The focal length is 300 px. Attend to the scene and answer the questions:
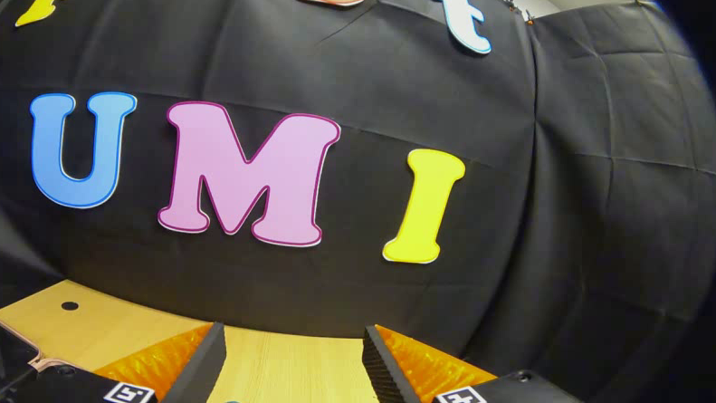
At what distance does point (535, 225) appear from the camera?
760 mm

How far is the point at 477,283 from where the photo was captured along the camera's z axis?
0.794m

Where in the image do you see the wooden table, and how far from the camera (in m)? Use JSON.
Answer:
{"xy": [274, 374], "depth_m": 0.531}

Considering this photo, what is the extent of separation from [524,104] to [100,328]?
4.493 feet

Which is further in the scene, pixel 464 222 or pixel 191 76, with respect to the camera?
pixel 464 222

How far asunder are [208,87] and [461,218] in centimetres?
68.9

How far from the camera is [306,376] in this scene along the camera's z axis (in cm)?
55.4

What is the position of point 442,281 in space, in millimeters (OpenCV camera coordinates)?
(242, 245, 757)

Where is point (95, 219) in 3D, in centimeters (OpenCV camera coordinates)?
(-60.1, 5.0, 46.6)

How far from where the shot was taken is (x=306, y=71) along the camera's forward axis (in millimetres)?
545

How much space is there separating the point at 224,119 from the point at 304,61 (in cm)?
22.1

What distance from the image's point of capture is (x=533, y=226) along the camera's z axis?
76.4 cm

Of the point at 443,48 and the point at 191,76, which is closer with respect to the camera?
the point at 191,76

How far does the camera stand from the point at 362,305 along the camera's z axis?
0.716m

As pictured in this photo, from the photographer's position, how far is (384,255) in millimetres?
683

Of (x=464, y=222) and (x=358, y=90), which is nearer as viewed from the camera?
(x=358, y=90)

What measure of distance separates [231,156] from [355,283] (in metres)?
0.444

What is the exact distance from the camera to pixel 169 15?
41.7cm
